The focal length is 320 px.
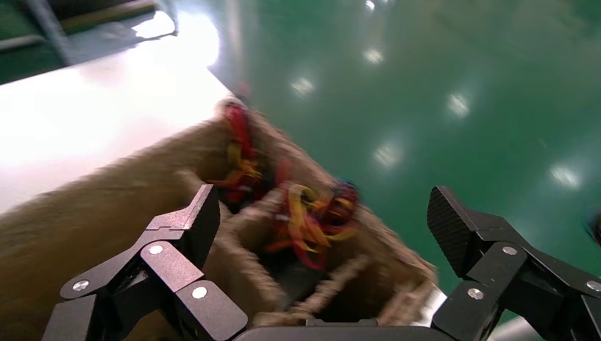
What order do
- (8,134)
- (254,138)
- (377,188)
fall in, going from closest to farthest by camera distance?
(254,138), (8,134), (377,188)

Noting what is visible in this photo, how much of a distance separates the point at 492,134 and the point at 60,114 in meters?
1.886

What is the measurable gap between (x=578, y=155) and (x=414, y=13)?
163.0cm

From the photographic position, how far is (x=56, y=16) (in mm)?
1512

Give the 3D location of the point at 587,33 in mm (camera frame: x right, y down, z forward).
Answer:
(2185, -1042, 2424)

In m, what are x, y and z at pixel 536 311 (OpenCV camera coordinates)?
(0.070, 0.042, 0.093)

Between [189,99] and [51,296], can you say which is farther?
[189,99]

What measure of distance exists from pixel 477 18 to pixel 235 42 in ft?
6.305

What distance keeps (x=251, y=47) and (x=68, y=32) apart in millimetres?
1133

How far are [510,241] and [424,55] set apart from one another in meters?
2.401

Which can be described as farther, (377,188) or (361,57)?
(361,57)

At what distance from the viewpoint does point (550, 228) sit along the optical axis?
136.9 cm

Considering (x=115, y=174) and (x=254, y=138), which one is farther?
(x=254, y=138)

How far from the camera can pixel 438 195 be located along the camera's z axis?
0.137m

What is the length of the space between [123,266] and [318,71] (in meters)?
2.140

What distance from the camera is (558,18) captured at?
8.431 ft

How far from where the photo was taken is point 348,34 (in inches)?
94.50

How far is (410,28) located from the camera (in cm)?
246.3

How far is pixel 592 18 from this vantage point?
8.465 ft

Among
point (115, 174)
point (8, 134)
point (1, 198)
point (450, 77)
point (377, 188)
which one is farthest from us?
point (450, 77)

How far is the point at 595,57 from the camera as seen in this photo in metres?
2.226

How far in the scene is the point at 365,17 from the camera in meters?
2.573

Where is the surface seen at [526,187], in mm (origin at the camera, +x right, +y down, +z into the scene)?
(1076, 81, 1508)
